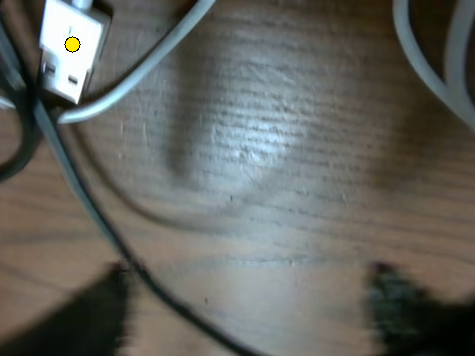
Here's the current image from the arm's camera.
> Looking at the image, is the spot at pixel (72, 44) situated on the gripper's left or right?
Left
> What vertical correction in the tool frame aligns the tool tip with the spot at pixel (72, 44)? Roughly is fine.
0.07 m up
